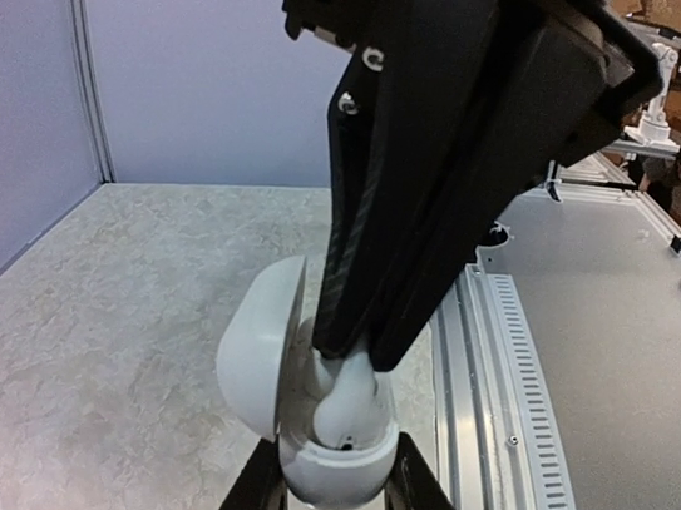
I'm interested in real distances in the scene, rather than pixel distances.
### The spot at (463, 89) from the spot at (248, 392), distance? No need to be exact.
6 cm

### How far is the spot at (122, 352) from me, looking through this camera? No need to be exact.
46 cm

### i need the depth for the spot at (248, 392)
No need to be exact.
7 cm

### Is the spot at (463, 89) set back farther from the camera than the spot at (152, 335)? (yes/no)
no

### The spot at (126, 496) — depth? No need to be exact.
31 cm

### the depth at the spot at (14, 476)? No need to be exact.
30 cm

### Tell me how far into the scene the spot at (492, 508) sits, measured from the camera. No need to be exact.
31 cm

